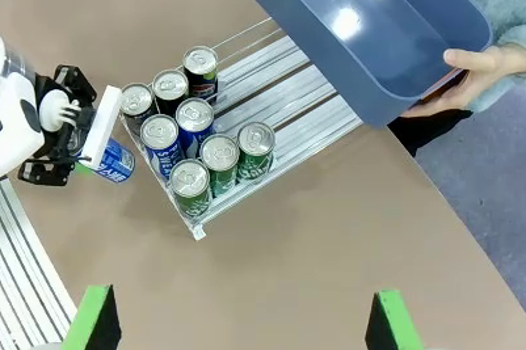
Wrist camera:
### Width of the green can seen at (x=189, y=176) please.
0.047 m

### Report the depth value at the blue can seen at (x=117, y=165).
0.607 m

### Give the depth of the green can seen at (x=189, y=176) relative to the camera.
0.607 m

